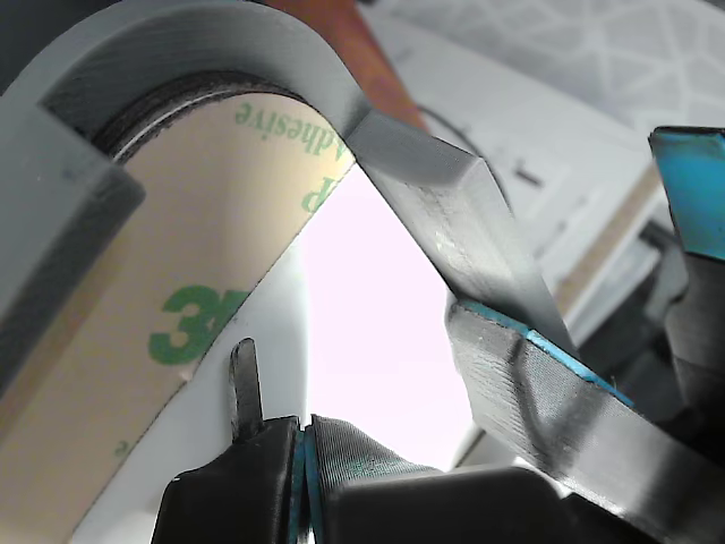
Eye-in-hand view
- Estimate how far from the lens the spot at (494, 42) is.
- 210.0 centimetres
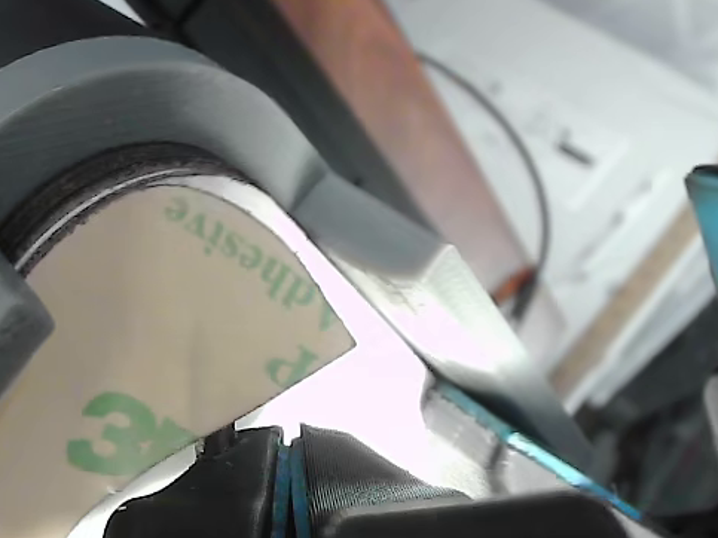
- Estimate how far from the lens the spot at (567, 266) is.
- 171.6 centimetres
